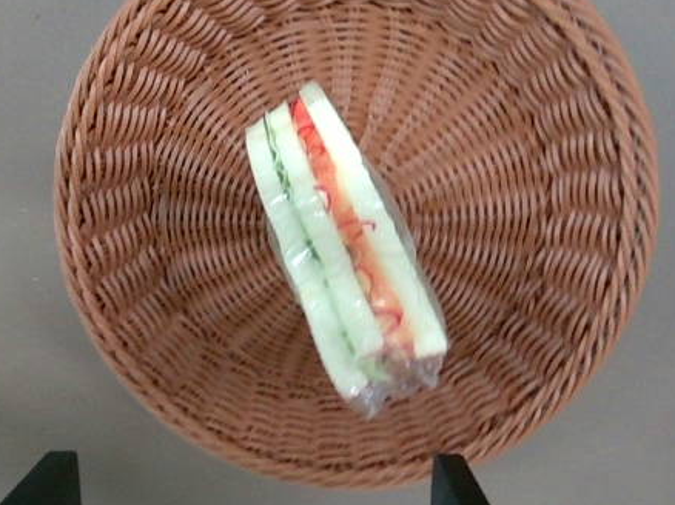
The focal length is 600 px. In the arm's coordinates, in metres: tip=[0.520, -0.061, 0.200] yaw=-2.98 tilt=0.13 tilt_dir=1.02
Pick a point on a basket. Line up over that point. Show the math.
Basket: at (177, 94)
Spot straight below the gripper: (309, 272)
Offset right in the image ≈ -0.069 m
Offset up in the image ≈ 0.103 m
Image right, in the arm's axes = (cos(yaw), sin(yaw)) = (cos(-2.98), sin(-2.98)) = (-0.987, -0.161)
Image up, in the arm's axes = (-sin(yaw), cos(yaw)) = (0.161, -0.987)
Move = offset right × image right + offset up × image up = -0.069 × (-0.987, -0.161) + 0.103 × (0.161, -0.987) = (0.085, -0.091) m
New position = tip + move = (0.520, -0.061) + (0.085, -0.091) = (0.605, -0.152) m
Length of the move = √(0.085² + (-0.091)²) = 0.125 m
Lined up before moving (within 0.02 m)? 0.125 ≥ 0.02, so no
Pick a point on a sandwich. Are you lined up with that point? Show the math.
Sandwich: at (342, 256)
Spot straight below the gripper: (309, 272)
Offset right in the image ≈ 0.021 m
Offset up in the image ≈ 0.034 m
Image right, in the arm's axes = (cos(yaw), sin(yaw)) = (cos(-2.98), sin(-2.98)) = (-0.987, -0.161)
Image up, in the arm's axes = (-sin(yaw), cos(yaw)) = (0.161, -0.987)
Move = offset right × image right + offset up × image up = 0.021 × (-0.987, -0.161) + 0.034 × (0.161, -0.987) = (-0.015, -0.037) m
New position = tip + move = (0.520, -0.061) + (-0.015, -0.037) = (0.505, -0.098) m
Length of the move = √((-0.015)² + (-0.037)²) = 0.040 m
Lined up (within 0.02 m)? 0.040 ≥ 0.02, so no
